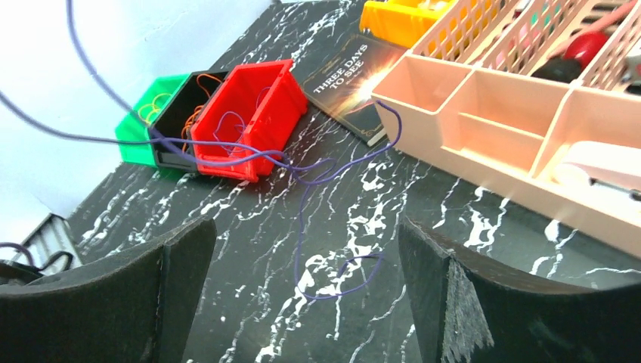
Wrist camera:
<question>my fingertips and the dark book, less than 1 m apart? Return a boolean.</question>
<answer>True</answer>
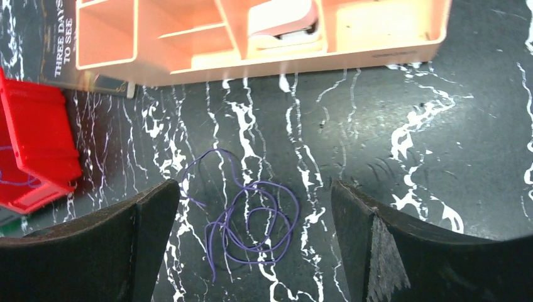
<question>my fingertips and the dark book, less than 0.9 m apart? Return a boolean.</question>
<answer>True</answer>
